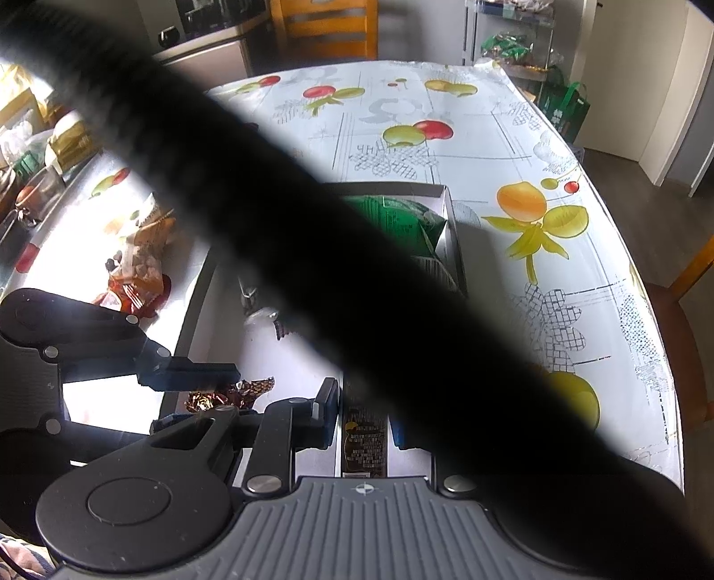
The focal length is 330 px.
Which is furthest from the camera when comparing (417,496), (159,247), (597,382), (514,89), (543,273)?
(514,89)

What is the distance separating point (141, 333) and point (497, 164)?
37.3 cm

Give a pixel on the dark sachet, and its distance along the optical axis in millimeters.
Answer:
[363, 441], 114 millimeters

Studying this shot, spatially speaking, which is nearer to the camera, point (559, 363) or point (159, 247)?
point (559, 363)

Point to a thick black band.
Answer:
(357, 277)

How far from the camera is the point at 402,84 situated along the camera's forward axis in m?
0.47

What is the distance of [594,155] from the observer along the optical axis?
153.5cm

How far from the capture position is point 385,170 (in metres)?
0.34

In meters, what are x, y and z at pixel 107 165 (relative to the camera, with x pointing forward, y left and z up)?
(0.459, 0.500, 0.274)

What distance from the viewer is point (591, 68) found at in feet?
3.48

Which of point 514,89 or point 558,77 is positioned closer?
point 514,89

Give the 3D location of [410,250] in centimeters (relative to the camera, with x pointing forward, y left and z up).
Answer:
(18.1, -2.5, 3.1)

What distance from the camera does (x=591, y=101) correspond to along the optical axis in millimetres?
1246

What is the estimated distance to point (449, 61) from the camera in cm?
114.6

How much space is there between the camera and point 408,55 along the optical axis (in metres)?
1.15

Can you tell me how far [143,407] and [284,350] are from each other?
5.33 inches

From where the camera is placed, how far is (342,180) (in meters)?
0.34

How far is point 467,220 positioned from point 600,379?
0.18 m

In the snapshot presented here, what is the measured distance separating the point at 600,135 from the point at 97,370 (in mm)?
2308
